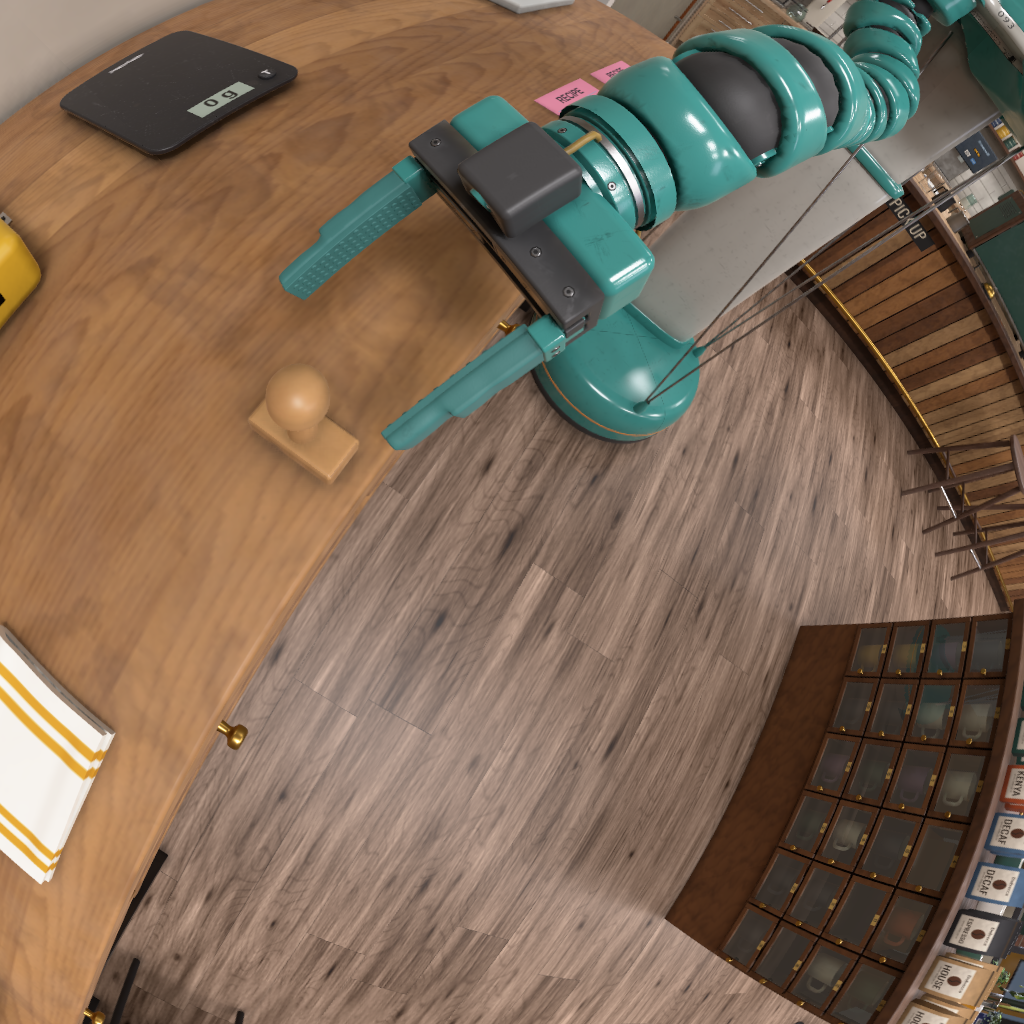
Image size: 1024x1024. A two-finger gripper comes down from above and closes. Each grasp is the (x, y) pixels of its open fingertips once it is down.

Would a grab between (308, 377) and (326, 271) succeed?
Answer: No

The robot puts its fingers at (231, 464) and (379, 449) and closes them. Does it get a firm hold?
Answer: No

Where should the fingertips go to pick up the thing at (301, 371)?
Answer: [[249, 421], [349, 402]]

